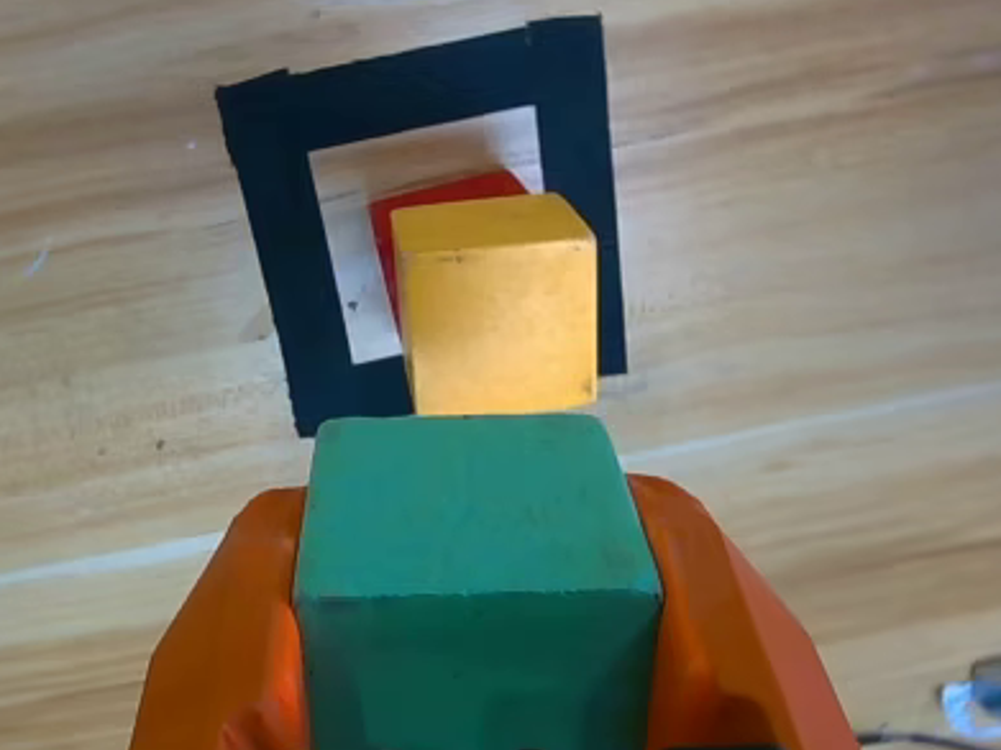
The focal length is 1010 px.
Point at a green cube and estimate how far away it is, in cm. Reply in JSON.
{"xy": [474, 566], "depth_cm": 11.3}
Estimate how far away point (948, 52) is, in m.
0.272
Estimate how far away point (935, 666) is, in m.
0.369
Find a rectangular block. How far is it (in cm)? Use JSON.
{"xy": [497, 313], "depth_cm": 21.1}
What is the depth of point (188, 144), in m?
0.267
